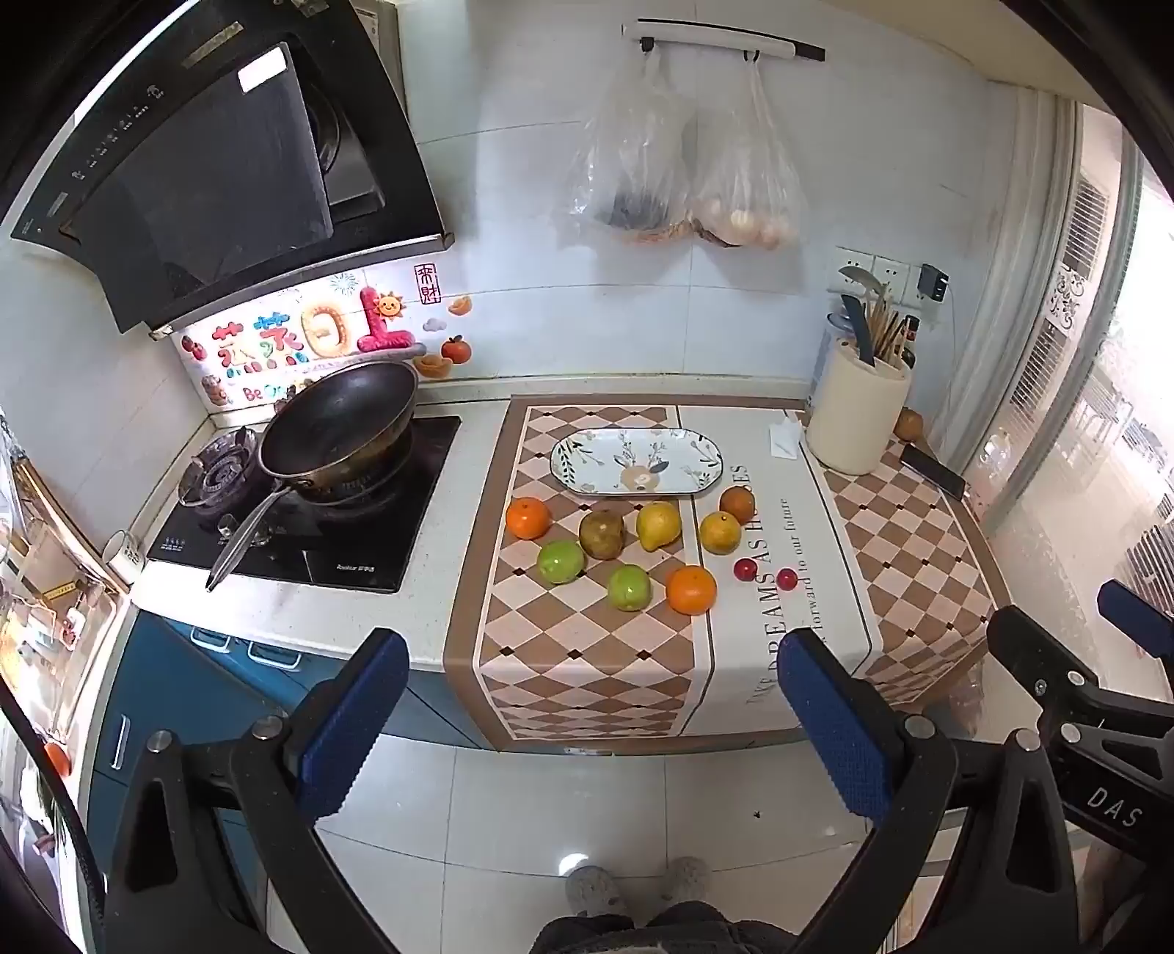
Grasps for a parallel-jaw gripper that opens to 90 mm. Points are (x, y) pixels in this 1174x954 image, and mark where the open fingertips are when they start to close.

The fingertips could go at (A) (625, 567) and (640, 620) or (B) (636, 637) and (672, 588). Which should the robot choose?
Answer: A

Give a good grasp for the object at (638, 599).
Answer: [[599, 592], [657, 595]]

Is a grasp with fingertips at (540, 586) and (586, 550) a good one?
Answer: No

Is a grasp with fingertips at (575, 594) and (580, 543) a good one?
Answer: No

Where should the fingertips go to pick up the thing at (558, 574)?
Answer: [[535, 569], [588, 567]]

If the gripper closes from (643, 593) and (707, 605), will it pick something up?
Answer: No

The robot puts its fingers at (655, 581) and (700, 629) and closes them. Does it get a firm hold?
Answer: No

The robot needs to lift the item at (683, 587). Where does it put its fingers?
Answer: [[659, 586], [721, 602]]

